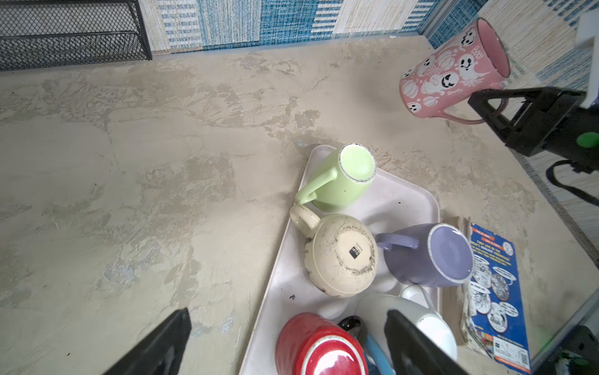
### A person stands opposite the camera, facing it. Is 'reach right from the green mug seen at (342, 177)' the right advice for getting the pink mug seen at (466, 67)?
No

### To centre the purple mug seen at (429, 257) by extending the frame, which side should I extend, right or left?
Right

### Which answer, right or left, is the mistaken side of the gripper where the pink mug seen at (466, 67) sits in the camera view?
Left

